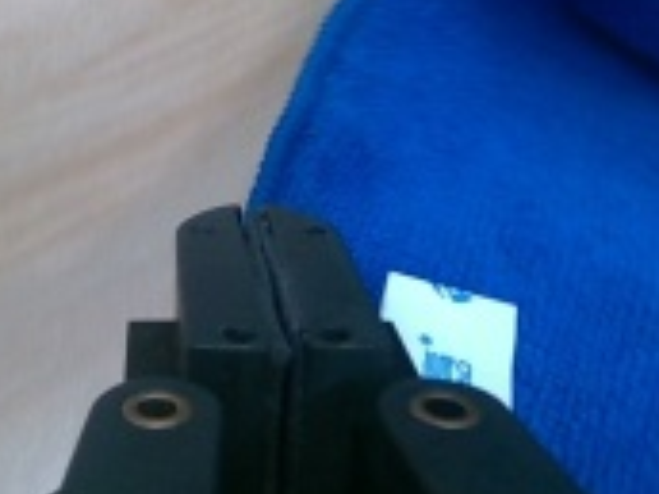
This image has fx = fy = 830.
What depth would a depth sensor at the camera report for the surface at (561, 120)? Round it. Approximately 7 inches
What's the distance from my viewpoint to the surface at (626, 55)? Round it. Approximately 7 inches
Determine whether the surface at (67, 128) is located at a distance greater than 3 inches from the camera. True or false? True
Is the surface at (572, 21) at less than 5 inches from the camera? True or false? False
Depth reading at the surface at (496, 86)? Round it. Approximately 7 inches
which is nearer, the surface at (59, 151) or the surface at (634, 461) The surface at (634, 461)
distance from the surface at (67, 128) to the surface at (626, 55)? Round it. Approximately 4 inches
